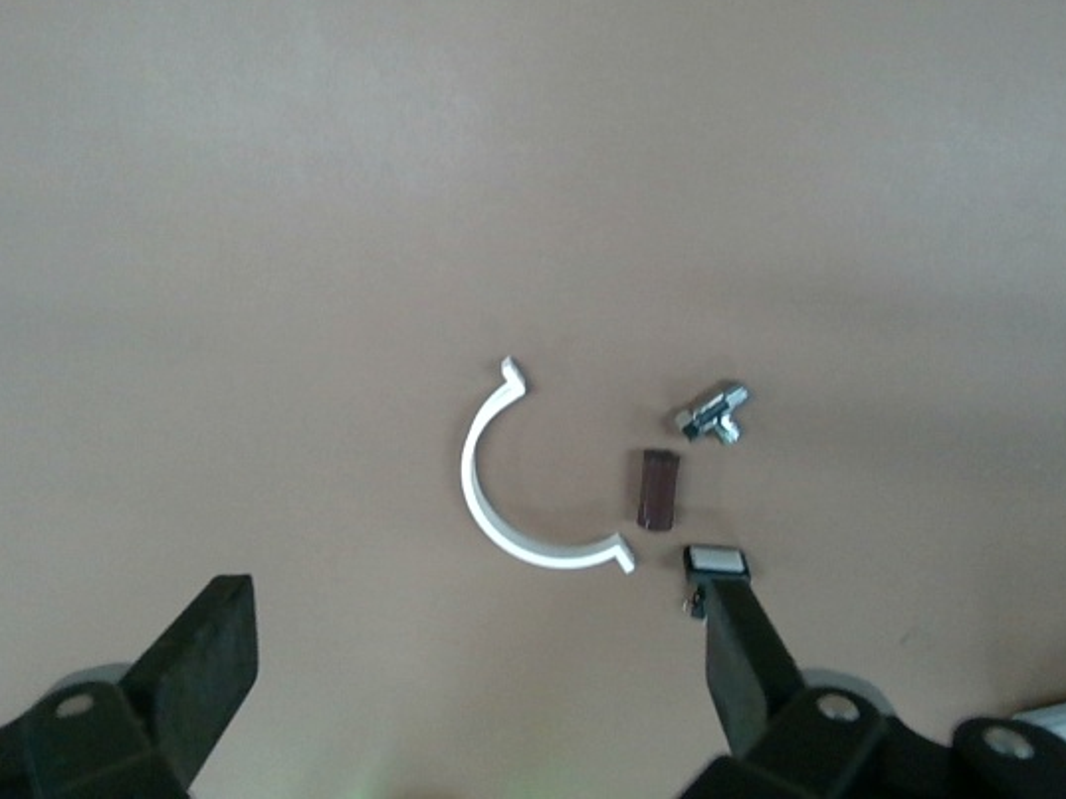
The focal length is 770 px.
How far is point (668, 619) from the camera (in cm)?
65.4
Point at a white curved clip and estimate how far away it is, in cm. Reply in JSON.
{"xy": [613, 550], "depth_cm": 62.3}
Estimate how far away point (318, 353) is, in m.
0.629
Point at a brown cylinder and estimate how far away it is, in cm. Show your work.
Location: (662, 462)
Edge pixels: (655, 530), (661, 451)
Apparent size = √((661 - 655)² + (530 - 451)²) = 79 px
True size ≈ 6.4 cm
Distance = focal length × true size / apparent size = 770 × 6.4 / 79 = 62.4 cm
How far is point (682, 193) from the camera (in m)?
0.586
